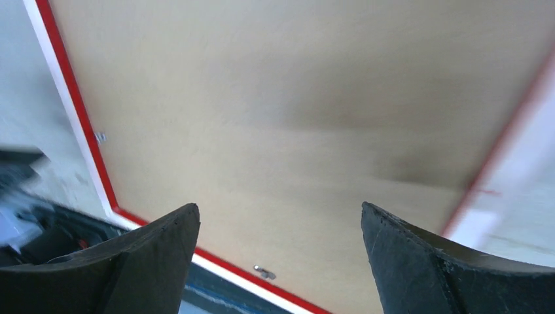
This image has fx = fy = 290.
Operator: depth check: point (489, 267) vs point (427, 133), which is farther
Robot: Point (427, 133).
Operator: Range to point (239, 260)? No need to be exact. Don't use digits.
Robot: Thirty centimetres.
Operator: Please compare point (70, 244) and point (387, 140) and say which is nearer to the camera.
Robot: Point (387, 140).
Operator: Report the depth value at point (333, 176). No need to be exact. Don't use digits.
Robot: Nineteen centimetres.
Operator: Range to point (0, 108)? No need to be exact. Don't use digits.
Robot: Thirty-six centimetres.
